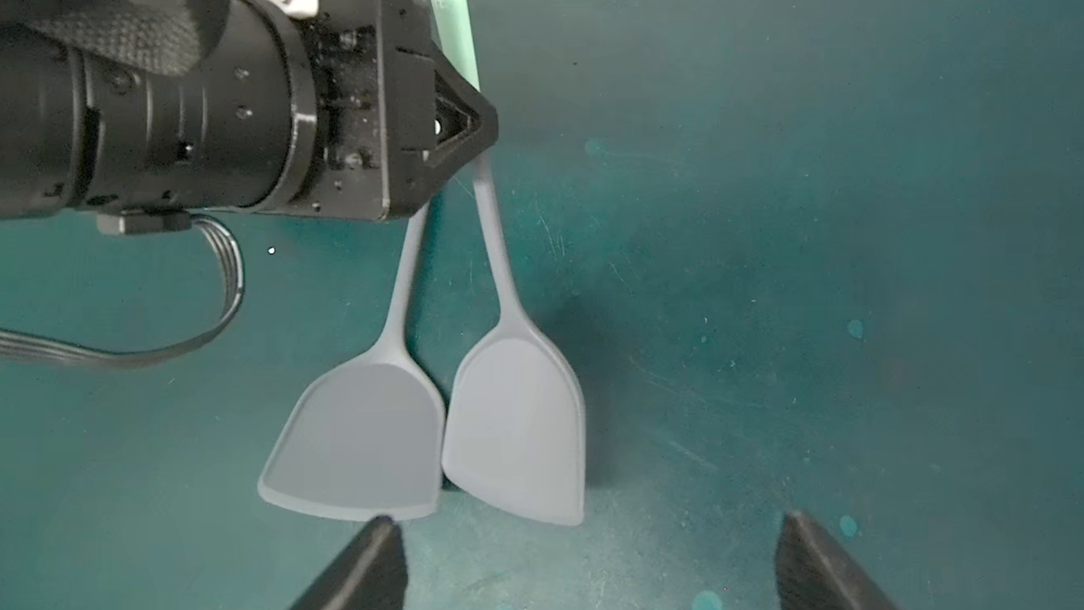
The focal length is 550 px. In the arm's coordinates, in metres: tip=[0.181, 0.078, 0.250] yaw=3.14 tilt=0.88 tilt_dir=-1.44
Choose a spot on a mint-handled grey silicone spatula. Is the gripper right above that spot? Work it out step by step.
Mint-handled grey silicone spatula: pixel (517, 429)
Spot straight below the gripper: (650, 506)
Error right in the image ≈ -0.078 m
Error up in the image ≈ 0.040 m
Image right, in the arm's axes = (cos(yaw), sin(yaw)) = (cos(3.14), sin(3.14)) = (-1.000, 0.002)
Image up, in the arm's axes = (-sin(yaw), cos(yaw)) = (-0.002, -1.000)
Move = error right * image right + error up * image up = -0.078 * (-1.000, 0.002) + 0.040 * (-0.002, -1.000) = (0.078, -0.040) m
Target = tip + move = (0.181, 0.078) + (0.078, -0.040) = (0.259, 0.038) m
Length of the move = sqrt(0.078^2 + (-0.040)^2) = 0.088 m
Lined up (within 0.02 m)? 0.088 >= 0.02, so no
